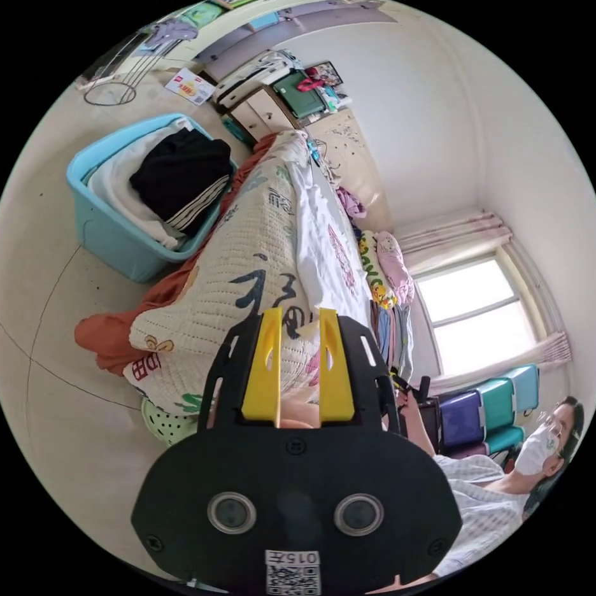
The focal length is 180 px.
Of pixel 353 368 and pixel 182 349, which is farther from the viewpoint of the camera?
pixel 182 349

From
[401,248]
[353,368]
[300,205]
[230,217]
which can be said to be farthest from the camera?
[401,248]

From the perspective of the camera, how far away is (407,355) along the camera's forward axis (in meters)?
0.799

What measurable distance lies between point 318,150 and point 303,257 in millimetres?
1784

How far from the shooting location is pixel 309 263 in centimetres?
30.2

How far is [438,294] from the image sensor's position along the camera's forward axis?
2154 mm

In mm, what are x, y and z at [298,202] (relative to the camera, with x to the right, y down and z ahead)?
(2, -236, 406)

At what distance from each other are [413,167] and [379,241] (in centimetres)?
131.5

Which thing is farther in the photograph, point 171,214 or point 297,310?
point 171,214

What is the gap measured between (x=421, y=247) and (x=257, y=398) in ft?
9.844

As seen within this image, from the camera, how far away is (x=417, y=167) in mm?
1796

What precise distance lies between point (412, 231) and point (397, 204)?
1.635 feet

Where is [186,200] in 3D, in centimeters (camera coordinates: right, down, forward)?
(-31.1, -27.2, 39.9)

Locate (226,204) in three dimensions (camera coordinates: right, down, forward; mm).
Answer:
(-220, -289, 482)

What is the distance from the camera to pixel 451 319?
73.41 inches

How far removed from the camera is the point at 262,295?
0.685ft

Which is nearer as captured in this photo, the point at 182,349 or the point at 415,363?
the point at 182,349

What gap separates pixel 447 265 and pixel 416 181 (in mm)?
1352

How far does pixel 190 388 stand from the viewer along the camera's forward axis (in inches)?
7.48

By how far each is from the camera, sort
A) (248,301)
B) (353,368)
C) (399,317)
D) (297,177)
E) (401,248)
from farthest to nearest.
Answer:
(401,248) > (399,317) > (297,177) > (248,301) > (353,368)

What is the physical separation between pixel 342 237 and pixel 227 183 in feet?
2.021

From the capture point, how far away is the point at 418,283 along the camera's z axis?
240.4 cm

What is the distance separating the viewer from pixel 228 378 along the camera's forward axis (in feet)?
0.235
